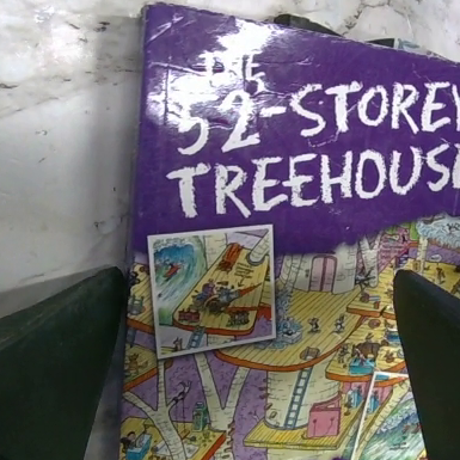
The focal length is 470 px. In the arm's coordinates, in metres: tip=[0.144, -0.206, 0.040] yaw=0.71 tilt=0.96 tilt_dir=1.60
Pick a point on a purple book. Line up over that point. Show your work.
Purple book: pixel (312, 164)
Where the gripper would land: (256, 280)
Gap right in the image ≈ 0.018 m
Gap up in the image ≈ 0.036 m
Image right, in the arm's axes = (cos(yaw), sin(yaw)) = (cos(0.71), sin(0.71)) = (0.758, 0.652)
Image up, in the arm's axes = (-sin(yaw), cos(yaw)) = (-0.652, 0.758)
Move = gap right × image right + gap up × image up = 0.018 × (0.758, 0.652) + 0.036 × (-0.652, 0.758) = (-0.010, 0.039) m
Goal = tip + move = (0.144, -0.206) + (-0.010, 0.039) = (0.134, -0.167) m
Distance to move = √((-0.010)² + 0.039²) = 0.040 m
Lined up before the move (within 0.02 m)? 0.040 ≥ 0.02, so no
